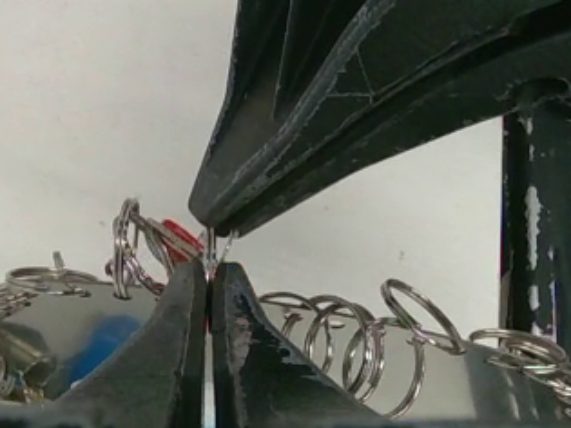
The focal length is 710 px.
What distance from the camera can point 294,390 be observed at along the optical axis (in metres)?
0.083

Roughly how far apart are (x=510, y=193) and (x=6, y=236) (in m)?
0.232

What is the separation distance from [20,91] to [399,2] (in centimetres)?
26.4

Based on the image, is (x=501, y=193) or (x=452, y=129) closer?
(x=452, y=129)

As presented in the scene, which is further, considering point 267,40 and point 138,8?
point 138,8

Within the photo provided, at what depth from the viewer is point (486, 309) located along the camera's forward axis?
1.012 feet

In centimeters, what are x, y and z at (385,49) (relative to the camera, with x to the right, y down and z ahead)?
(1.5, -2.6, 11.2)

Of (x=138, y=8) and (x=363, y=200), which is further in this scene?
(x=138, y=8)

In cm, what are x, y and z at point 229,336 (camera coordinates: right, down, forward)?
(-0.8, 1.7, 10.1)

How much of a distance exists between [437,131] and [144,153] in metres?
0.210

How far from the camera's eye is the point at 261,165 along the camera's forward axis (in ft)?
0.461

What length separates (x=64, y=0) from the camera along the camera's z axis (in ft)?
1.187

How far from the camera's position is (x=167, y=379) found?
8.5 centimetres

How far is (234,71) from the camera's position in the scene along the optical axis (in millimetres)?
156

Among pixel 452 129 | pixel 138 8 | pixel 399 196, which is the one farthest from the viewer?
pixel 138 8

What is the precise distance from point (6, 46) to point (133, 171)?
0.325ft

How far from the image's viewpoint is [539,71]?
11.1 centimetres

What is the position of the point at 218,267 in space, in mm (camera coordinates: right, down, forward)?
(-13, 10, 139)

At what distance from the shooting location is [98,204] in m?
0.299

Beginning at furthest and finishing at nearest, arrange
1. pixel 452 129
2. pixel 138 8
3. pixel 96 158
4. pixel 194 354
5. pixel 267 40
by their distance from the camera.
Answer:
pixel 138 8 > pixel 96 158 > pixel 267 40 > pixel 452 129 > pixel 194 354

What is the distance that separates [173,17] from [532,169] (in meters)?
0.198

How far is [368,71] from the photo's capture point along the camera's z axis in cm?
11.7
